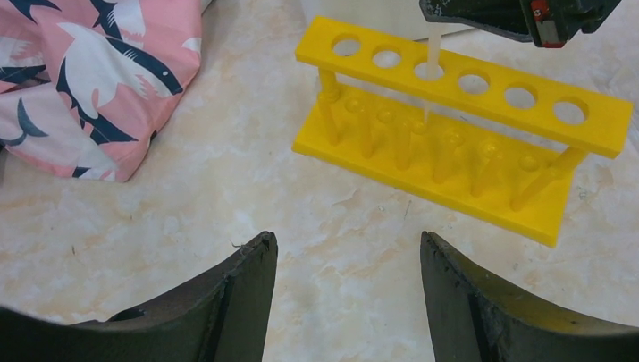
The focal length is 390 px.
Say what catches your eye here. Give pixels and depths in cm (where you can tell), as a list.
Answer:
- thin clear tube [431, 54]
- yellow rack [436, 179]: 31.4 cm

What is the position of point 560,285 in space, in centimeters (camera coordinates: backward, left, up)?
(-27.8, -18.4, -8.0)

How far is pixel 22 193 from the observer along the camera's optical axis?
38.8cm

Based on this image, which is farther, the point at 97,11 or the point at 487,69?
the point at 97,11

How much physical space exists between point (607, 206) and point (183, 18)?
42.1cm

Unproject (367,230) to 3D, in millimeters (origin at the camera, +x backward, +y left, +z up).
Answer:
(-320, -41, -41)

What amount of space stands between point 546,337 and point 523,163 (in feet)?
0.967

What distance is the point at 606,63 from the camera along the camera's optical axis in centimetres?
35.0

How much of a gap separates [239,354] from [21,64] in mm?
406

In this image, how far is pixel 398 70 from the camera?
10.58 inches

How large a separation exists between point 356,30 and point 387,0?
0.228 feet

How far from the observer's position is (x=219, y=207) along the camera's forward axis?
349 millimetres

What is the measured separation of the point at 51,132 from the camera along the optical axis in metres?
0.387

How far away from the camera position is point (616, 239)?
285 mm

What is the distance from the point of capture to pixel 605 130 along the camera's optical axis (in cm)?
22.7

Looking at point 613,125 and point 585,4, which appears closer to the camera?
point 585,4

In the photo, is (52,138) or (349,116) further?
(52,138)

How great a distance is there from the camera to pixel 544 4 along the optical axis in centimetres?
12.4
